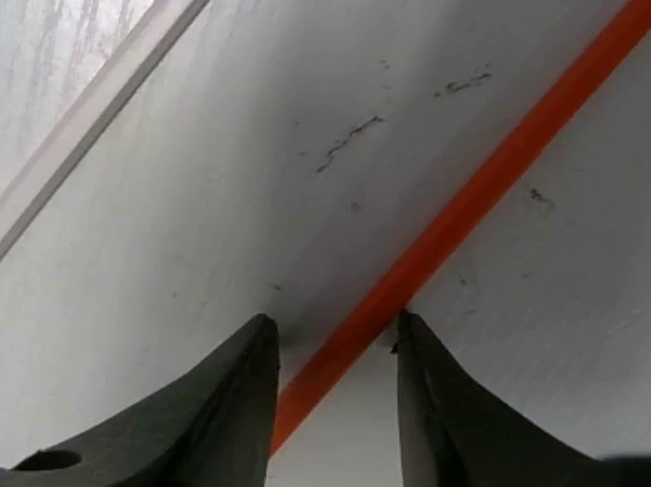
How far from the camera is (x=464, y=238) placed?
13.5 cm

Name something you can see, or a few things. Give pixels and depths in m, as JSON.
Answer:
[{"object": "thin white stick", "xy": [95, 115], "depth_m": 0.127}, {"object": "red chopstick", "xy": [588, 77], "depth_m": 0.119}]

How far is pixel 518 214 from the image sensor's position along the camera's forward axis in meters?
0.133

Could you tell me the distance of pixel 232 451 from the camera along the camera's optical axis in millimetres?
99

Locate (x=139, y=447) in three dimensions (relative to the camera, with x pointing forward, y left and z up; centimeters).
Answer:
(8.1, 2.1, -2.3)

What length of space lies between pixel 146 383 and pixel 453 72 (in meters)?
0.093

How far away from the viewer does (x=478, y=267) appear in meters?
0.139

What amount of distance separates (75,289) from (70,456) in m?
0.073

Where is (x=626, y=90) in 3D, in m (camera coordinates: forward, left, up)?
(0.120, -0.052, 0.026)

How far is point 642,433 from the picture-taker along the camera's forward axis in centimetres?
16.0

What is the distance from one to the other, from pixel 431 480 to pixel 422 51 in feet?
0.230

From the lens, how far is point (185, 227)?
0.451 feet

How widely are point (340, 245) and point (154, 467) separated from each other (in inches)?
2.83

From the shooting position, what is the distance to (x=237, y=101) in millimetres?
124

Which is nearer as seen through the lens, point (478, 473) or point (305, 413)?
point (478, 473)

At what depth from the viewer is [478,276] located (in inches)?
5.51

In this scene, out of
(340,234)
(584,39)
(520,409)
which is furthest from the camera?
(520,409)

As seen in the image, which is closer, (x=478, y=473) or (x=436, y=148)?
(x=478, y=473)
